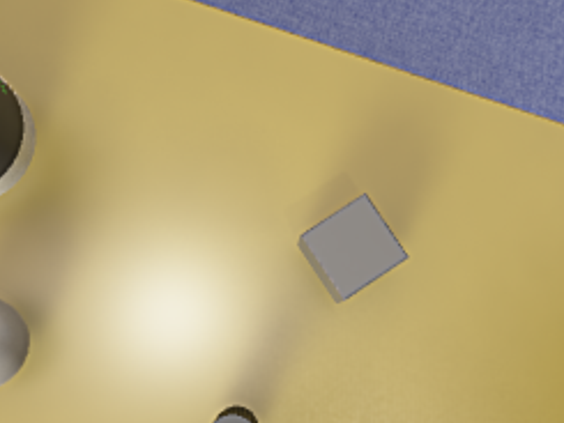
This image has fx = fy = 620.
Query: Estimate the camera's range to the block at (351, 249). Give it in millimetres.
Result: 269 mm
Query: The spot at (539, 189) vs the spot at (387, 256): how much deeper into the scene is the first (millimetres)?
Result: 42 mm
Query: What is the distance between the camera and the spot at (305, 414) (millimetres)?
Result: 288 mm
